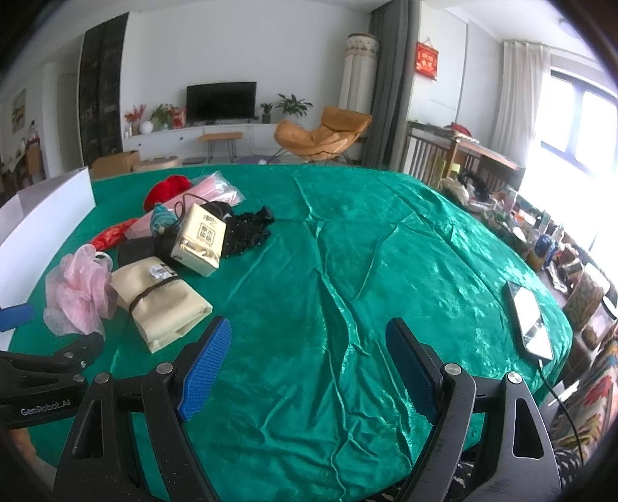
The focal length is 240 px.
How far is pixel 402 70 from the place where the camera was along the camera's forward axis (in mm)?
1749

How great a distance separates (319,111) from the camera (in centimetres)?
258.3

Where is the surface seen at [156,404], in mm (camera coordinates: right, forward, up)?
(-44, 50, -44)

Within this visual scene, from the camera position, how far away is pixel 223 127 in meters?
2.397

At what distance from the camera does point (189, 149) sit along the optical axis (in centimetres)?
246.3

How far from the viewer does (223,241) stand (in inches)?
11.24

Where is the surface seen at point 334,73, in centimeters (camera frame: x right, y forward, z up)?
(35.6, 230.7, 224.8)

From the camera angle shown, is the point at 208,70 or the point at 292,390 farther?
the point at 208,70

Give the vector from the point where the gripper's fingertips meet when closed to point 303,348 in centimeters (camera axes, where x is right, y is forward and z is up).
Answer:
(-0.4, 7.8, -4.8)

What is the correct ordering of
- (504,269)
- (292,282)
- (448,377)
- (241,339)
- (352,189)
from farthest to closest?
(352,189)
(504,269)
(292,282)
(241,339)
(448,377)

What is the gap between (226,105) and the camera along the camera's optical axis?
235.0cm

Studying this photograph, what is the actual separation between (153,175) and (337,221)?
0.519 m

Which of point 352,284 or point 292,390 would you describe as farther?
point 352,284

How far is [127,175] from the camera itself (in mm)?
542

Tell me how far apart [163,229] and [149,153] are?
9.968 feet

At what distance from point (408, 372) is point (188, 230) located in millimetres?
254

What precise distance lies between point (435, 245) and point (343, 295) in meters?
0.220

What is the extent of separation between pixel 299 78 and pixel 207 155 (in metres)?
1.474

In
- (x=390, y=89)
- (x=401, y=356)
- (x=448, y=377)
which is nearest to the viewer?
(x=448, y=377)

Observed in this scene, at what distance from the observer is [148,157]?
7.810 feet

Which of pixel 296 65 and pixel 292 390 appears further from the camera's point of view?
pixel 296 65

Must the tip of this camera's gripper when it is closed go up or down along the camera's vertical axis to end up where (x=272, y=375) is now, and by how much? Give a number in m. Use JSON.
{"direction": "down", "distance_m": 0.065}

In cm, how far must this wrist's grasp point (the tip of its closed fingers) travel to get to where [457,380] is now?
8.5

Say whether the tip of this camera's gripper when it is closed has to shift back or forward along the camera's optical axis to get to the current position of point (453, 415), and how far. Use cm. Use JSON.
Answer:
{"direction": "back", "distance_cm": 8.3}

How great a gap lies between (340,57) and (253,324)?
10.583 feet

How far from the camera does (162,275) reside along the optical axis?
0.220 m

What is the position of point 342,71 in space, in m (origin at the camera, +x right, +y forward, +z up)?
(0.454, 2.294, 2.291)
